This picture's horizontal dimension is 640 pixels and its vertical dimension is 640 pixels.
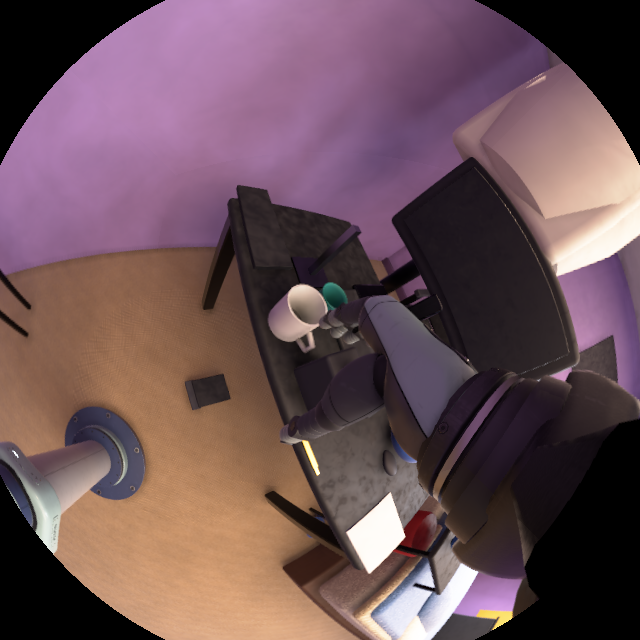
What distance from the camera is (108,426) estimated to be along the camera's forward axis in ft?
1.836

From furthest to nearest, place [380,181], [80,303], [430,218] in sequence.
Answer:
[380,181], [80,303], [430,218]

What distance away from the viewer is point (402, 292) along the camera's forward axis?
8.129ft

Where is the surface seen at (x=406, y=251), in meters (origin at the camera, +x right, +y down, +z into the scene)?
(1.064, -0.842, 2.396)

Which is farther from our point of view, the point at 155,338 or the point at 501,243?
the point at 155,338

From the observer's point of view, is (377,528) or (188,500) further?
(188,500)

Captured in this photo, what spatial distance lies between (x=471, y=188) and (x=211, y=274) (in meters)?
1.043

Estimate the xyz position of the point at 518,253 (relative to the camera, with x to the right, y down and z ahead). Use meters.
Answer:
(0.514, -0.172, 0.366)

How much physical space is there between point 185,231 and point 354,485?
1.492 metres

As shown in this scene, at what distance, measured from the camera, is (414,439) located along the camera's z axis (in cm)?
6.5

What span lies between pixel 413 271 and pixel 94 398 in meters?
1.652

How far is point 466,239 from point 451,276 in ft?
0.392

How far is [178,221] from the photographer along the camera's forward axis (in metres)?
0.966

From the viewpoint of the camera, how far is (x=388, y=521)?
0.441m

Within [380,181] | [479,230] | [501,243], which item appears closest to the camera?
[501,243]

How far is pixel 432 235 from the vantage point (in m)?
0.553

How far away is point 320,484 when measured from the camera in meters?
0.409

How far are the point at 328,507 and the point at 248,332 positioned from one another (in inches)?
41.86

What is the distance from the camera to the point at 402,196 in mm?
1446

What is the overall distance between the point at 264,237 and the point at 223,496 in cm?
124.0

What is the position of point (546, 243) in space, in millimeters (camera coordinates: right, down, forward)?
(570, -192, 294)

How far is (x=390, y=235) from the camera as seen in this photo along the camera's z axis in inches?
80.58
